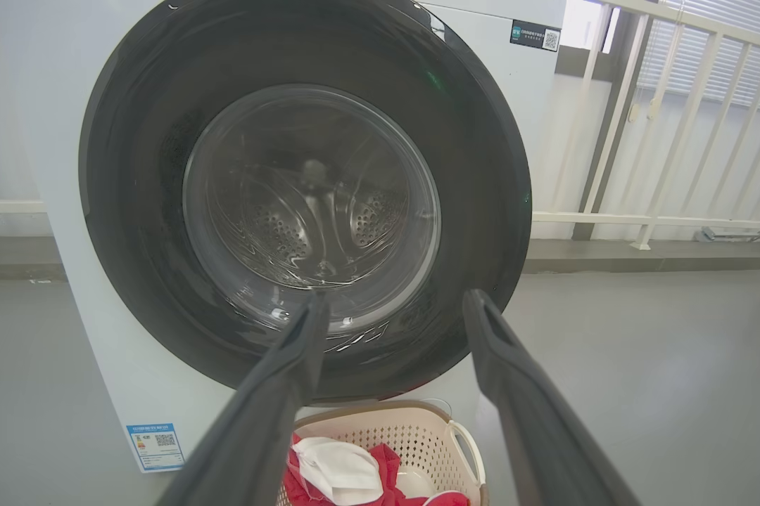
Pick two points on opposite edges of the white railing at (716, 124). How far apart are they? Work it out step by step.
Actual size ≈ 83.2 cm
Opposite edges: (689, 225), (742, 29)
Size in pixels = √((742 − 689)² + (225 − 29)²) = 203 px
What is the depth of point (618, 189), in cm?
154.2
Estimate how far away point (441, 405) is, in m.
0.602
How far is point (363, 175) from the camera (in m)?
0.441
